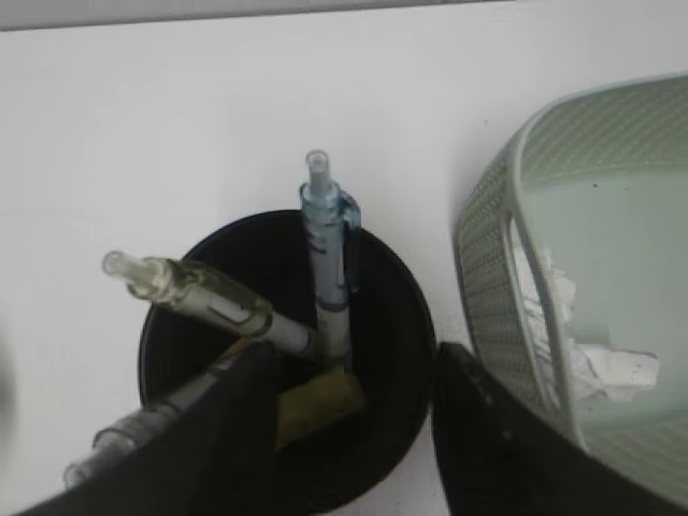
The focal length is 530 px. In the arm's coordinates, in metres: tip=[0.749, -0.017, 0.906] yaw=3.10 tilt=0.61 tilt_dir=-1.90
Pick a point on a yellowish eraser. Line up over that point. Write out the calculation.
Yellowish eraser: pixel (317, 399)
Going straight down, the gripper lands at: (313, 378)
Error right in the picture ≈ 0.001 m
Error up in the picture ≈ -0.007 m
Picture right, in the arm's axes = (cos(yaw), sin(yaw)) = (cos(3.10), sin(3.10)) = (-0.999, 0.042)
Picture up, in the arm's axes = (-sin(yaw), cos(yaw)) = (-0.042, -0.999)
Move = error right * picture right + error up * picture up = 0.001 * (-0.999, 0.042) + (-0.007) * (-0.042, -0.999) = (-0.001, 0.007) m
Target = tip + move = (0.749, -0.017) + (-0.001, 0.007) = (0.748, -0.010) m
Distance to move = sqrt((-0.001)^2 + 0.007^2) = 0.007 m
Lined up to begin with (within 0.02 m)? 0.007 < 0.02, so yes
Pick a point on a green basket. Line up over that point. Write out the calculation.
Green basket: pixel (495, 270)
Going straight down, the gripper lands at: (313, 378)
Error right in the picture ≈ 0.070 m
Error up in the picture ≈ 0.041 m
Picture right, in the arm's axes = (cos(yaw), sin(yaw)) = (cos(3.10), sin(3.10)) = (-0.999, 0.042)
Picture up, in the arm's axes = (-sin(yaw), cos(yaw)) = (-0.042, -0.999)
Move = error right * picture right + error up * picture up = 0.070 * (-0.999, 0.042) + 0.041 * (-0.042, -0.999) = (-0.072, -0.038) m
Target = tip + move = (0.749, -0.017) + (-0.072, -0.038) = (0.677, -0.055) m
Distance to move = sqrt((-0.072)^2 + (-0.038)^2) = 0.081 m
Lined up to begin with (within 0.02 m)? 0.081 >= 0.02, so no
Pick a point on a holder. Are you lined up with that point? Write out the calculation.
Holder: pixel (421, 312)
Going straight down, the gripper lands at: (313, 378)
Error right in the picture ≈ 0.027 m
Error up in the picture ≈ 0.021 m
Picture right, in the arm's axes = (cos(yaw), sin(yaw)) = (cos(3.10), sin(3.10)) = (-0.999, 0.042)
Picture up, in the arm's axes = (-sin(yaw), cos(yaw)) = (-0.042, -0.999)
Move = error right * picture right + error up * picture up = 0.027 * (-0.999, 0.042) + 0.021 * (-0.042, -0.999) = (-0.028, -0.020) m
Target = tip + move = (0.749, -0.017) + (-0.028, -0.020) = (0.721, -0.037) m
Distance to move = sqrt((-0.028)^2 + (-0.020)^2) = 0.034 m
Lined up (within 0.02 m)? 0.034 >= 0.02, so no
